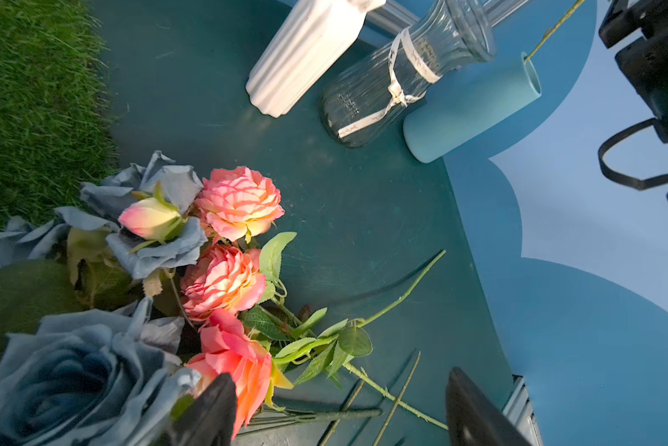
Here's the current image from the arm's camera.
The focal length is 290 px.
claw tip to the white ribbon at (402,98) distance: 309 millimeters
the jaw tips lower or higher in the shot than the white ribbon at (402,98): lower
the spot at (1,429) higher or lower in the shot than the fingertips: lower
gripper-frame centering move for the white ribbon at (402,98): right by 73 millimeters, up by 47 millimeters
